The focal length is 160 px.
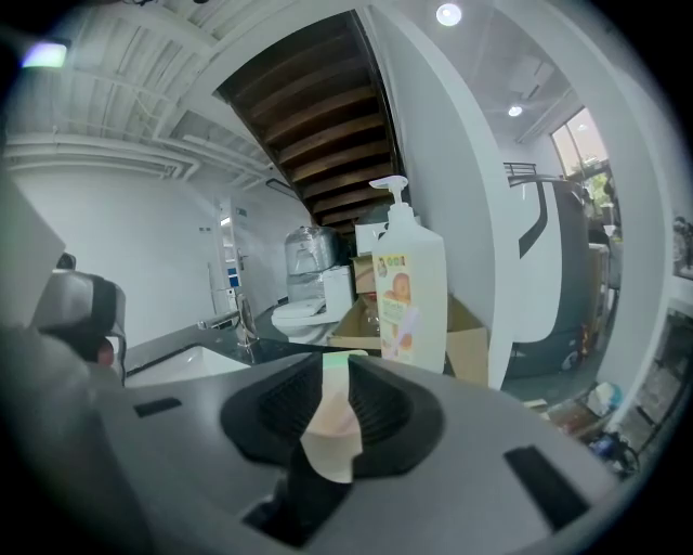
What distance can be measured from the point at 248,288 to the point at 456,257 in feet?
8.391

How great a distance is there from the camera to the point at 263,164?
199.4 cm

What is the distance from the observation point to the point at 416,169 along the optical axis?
122.6 centimetres

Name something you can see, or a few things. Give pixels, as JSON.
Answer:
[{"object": "toothbrush", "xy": [328, 427]}]

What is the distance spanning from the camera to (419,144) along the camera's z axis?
88.1 centimetres

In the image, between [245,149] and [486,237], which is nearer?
[486,237]

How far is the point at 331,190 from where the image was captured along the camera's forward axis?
186.0 cm

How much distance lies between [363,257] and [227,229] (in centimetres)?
225.0

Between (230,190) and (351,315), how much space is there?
9.092ft

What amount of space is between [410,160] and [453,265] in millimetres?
1215

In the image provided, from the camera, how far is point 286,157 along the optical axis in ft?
4.779

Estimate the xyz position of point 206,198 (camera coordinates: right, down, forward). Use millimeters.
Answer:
(-1958, -1107, 1804)

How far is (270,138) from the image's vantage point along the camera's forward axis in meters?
1.239

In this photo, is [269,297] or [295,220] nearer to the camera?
[269,297]

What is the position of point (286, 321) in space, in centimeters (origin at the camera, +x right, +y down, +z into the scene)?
(-39.0, 31.0, 106.9)

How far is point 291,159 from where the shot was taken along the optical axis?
147.9cm

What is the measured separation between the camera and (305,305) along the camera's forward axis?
3.835ft

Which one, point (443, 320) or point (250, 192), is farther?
point (250, 192)
